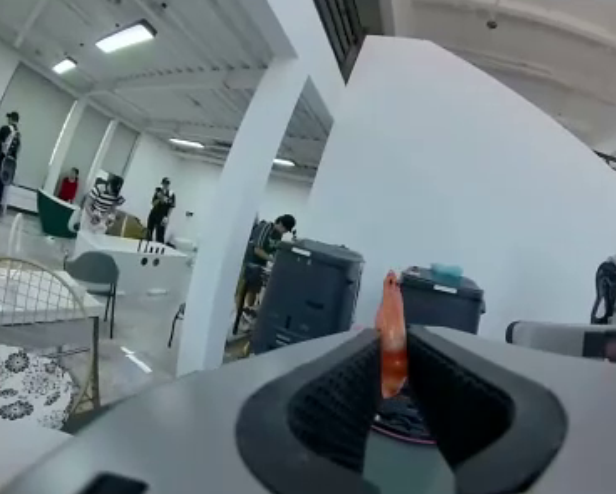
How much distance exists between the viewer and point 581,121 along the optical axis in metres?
3.191

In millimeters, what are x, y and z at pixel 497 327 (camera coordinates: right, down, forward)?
(1526, 760, 1724)

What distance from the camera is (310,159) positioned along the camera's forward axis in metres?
4.387

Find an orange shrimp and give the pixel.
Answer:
(390, 335)

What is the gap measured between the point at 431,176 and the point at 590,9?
4.346 meters

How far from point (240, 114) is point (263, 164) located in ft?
7.904

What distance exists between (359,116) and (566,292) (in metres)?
2.616

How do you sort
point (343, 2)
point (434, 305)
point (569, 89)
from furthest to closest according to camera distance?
1. point (569, 89)
2. point (343, 2)
3. point (434, 305)

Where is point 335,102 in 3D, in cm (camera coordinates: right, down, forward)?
(21.3, -142.8, 226.3)

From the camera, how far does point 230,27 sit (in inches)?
66.47

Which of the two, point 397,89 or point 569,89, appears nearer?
point 397,89

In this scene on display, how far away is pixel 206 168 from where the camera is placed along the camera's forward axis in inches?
236.83

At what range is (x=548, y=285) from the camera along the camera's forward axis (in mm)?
1550

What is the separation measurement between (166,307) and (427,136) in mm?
3621

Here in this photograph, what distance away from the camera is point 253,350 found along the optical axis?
173.6cm

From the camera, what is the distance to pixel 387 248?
2101 millimetres

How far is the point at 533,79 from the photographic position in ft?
9.949

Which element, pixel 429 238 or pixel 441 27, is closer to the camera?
pixel 429 238
